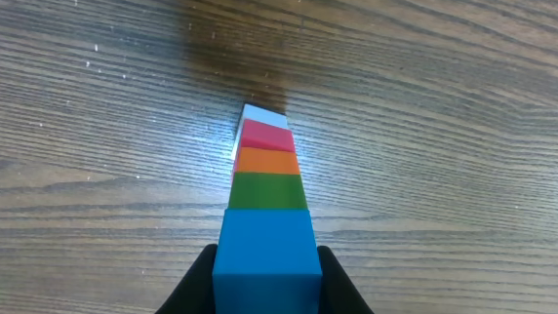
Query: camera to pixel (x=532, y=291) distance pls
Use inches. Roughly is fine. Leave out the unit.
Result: 10
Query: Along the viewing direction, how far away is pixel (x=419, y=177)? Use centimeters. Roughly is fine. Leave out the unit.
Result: 22
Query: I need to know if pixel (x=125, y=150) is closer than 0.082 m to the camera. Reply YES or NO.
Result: NO.
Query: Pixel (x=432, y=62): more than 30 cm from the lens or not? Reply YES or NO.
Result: NO.
